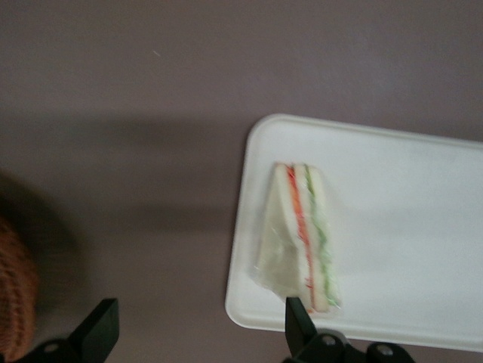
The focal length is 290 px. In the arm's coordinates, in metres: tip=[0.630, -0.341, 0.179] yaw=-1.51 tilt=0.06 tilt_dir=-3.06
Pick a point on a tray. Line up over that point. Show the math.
Tray: at (392, 228)
Where the gripper would land: (231, 196)
Error right in the picture ≈ 0.191 m
Error up in the picture ≈ -0.043 m
Picture right, in the arm's axes = (cos(yaw), sin(yaw)) = (cos(-1.51), sin(-1.51)) = (0.061, -0.998)
Picture up, in the arm's axes = (-sin(yaw), cos(yaw)) = (0.998, 0.061)
Move = error right × picture right + error up × picture up = 0.191 × (0.061, -0.998) + (-0.043) × (0.998, 0.061) = (-0.031, -0.193) m
New position = tip + move = (0.630, -0.341) + (-0.031, -0.193) = (0.599, -0.534) m
Length of the move = √((-0.031)² + (-0.193)²) = 0.195 m
Lined up already (within 0.02 m)? 0.195 ≥ 0.02, so no
